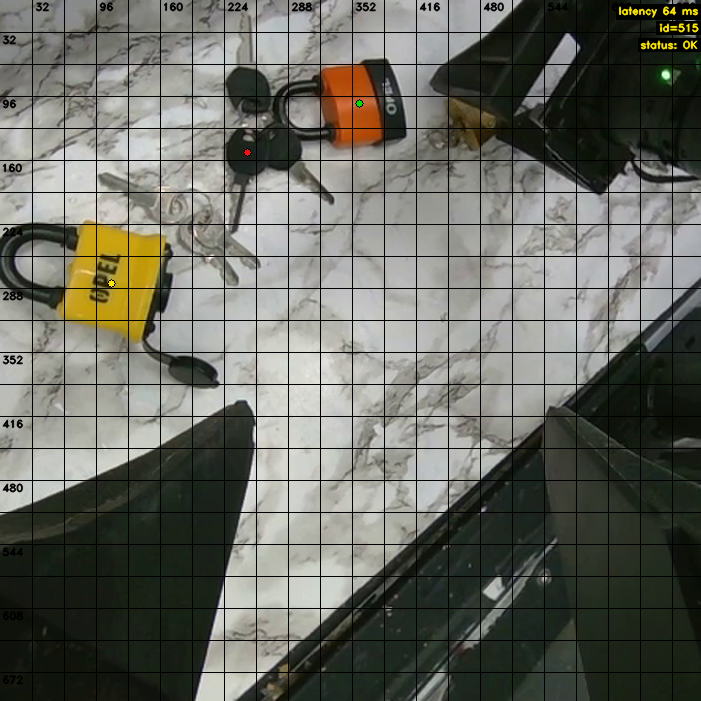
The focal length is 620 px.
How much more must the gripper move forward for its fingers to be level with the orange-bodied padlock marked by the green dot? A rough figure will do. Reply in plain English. The gripper's remaining advance to be level with the orange-bodied padlock marked by the green dot is 24cm.
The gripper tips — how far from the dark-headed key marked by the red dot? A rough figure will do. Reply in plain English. Distance from the fingertips to the dark-headed key marked by the red dot: 22cm.
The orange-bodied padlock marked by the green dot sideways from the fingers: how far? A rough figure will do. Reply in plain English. Taken left-right from the claw, the orange-bodied padlock marked by the green dot is located 3cm left.
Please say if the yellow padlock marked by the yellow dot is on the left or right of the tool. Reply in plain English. To line up with the yellow padlock marked by the yellow dot, the gripper must shift left.
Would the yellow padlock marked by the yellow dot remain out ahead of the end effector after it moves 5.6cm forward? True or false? True
